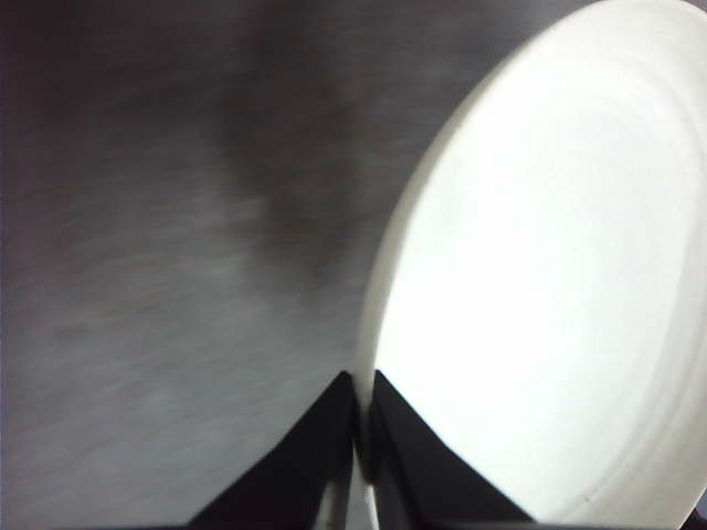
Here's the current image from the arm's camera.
Tell me the distance from the viewpoint to pixel <400, 387>. Measure in centimeters. Round it.
14
Estimate how far pixel <400, 387> lies from pixel <347, 348> in the physical scene. Measure in centimeters. Round it.
14
Guess how far pixel <21, 306> is from the lens. Measure in centimeters. Round it.
19
Could you estimate how far pixel <347, 348> is from the camera, in centimeters? Round it.
27
Identify the one closer to the camera: pixel <249, 237> or pixel <29, 289>.
pixel <29, 289>
What's the distance from my viewpoint to pixel <305, 327>, in centimeters? Round it.
25
If I'm looking through this camera, how far away is pixel <164, 490>, in centimeters? Round it.
23
